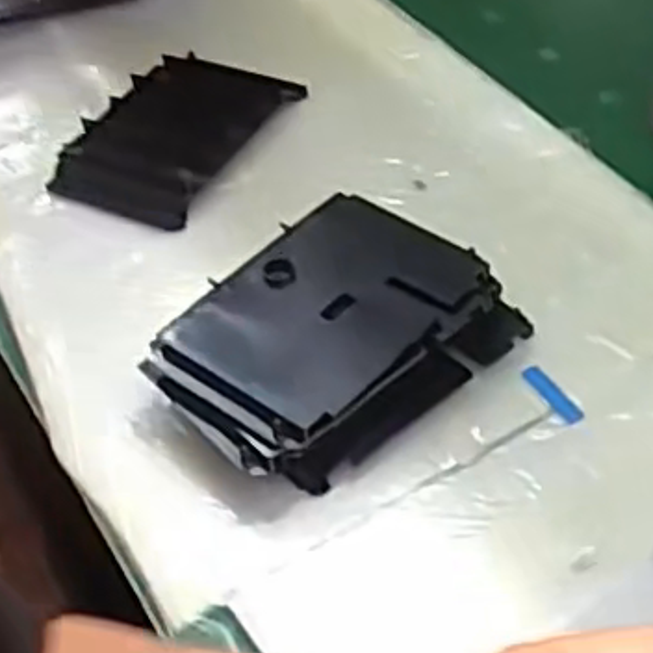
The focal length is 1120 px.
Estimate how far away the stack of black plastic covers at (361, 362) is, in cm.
68.5
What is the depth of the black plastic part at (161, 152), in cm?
88.2
